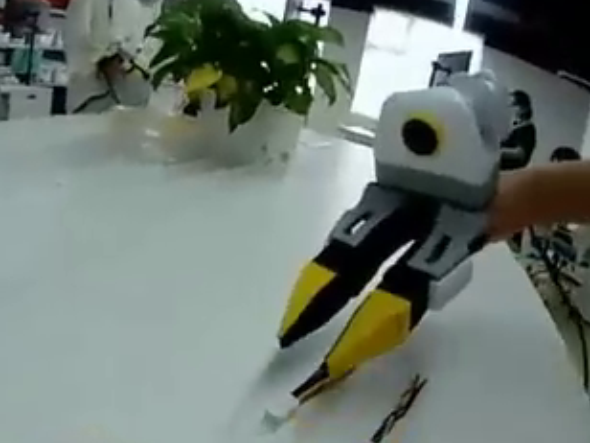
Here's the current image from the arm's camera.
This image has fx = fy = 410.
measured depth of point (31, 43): 329.9 centimetres
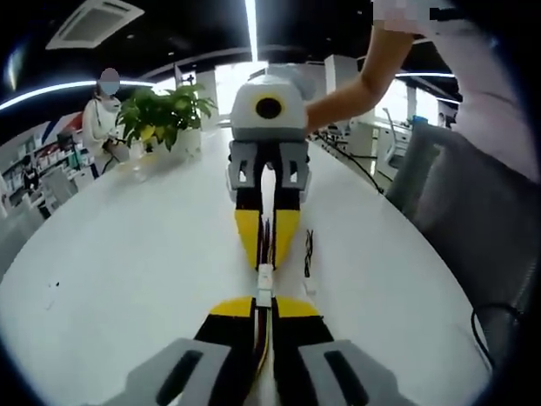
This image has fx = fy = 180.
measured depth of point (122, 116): 43.1 centimetres
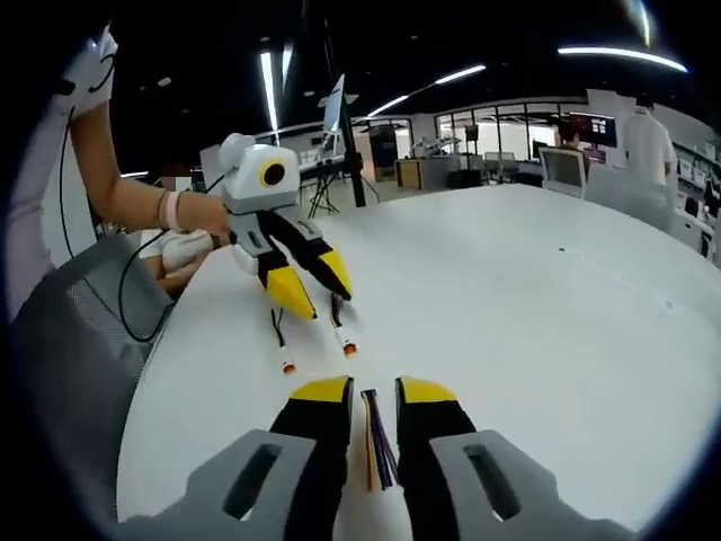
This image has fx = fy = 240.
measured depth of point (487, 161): 453.3 centimetres
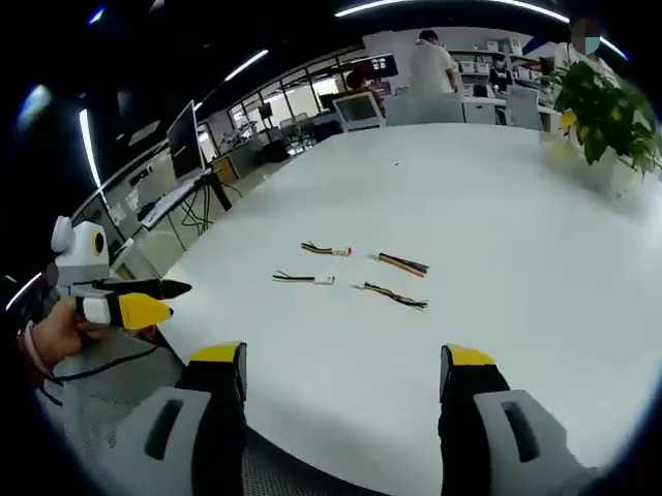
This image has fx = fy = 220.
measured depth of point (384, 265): 27.3 centimetres
